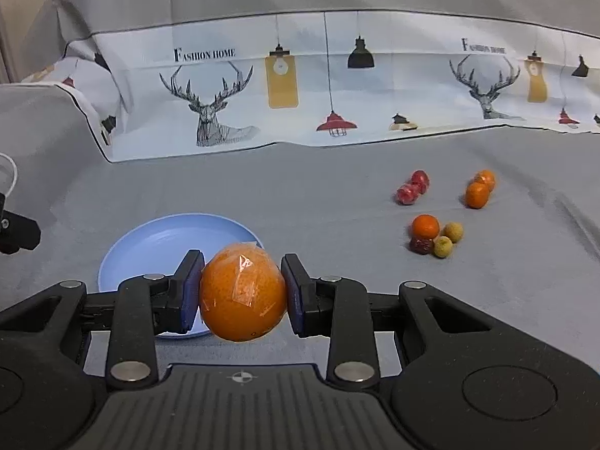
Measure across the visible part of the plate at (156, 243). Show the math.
Actual size ≈ 18.3 cm
Edges: (100, 265), (240, 224)
Size in pixels = √((240 − 100)² + (265 − 224)²) = 146 px
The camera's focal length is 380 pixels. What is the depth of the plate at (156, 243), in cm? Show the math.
Distance from the camera = focal length × actual size ÷ size in pixels = 380 × 18.3 ÷ 146 = 47.6 cm
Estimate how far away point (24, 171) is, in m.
0.463
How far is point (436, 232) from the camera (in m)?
0.440
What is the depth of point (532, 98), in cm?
68.7
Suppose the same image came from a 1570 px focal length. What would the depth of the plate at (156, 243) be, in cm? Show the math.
Distance from the camera = focal length × actual size ÷ size in pixels = 1570 × 18.3 ÷ 146 = 196.8 cm
